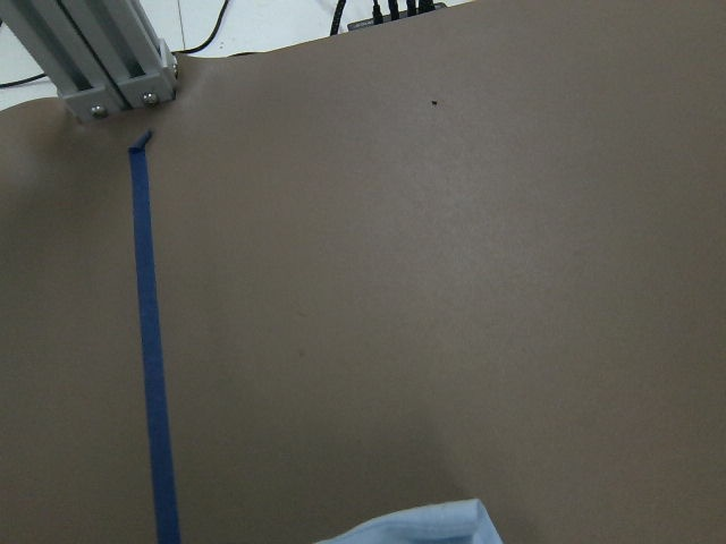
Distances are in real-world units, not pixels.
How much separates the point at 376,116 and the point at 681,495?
0.253 metres

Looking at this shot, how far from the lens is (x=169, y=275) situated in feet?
0.944

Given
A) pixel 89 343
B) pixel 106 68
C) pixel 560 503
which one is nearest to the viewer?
pixel 560 503

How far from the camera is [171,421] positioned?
253mm

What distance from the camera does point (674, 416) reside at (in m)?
0.238

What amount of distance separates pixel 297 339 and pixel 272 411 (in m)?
0.037

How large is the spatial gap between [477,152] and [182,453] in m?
0.227

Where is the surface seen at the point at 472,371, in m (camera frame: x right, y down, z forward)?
(0.052, 0.049, 0.254)

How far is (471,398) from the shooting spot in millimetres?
248

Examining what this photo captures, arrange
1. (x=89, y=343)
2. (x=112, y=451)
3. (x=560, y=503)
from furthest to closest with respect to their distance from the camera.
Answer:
(x=89, y=343)
(x=112, y=451)
(x=560, y=503)

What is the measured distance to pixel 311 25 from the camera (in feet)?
1.691

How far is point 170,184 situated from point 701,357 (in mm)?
299

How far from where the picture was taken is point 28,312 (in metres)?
0.284

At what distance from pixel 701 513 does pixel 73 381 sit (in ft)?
0.975

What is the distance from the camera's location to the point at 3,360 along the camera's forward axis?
273mm

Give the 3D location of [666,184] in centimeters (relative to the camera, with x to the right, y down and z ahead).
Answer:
(16.8, -4.8, 29.1)

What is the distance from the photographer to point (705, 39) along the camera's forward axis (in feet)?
1.096

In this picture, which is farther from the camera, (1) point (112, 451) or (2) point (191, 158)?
(2) point (191, 158)

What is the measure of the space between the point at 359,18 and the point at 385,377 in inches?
15.22

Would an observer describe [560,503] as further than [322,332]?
No

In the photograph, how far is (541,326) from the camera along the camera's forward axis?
261 millimetres

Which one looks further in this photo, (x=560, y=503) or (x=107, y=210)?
(x=107, y=210)

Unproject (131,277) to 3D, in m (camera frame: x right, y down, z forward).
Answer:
(-0.129, 0.004, 0.289)
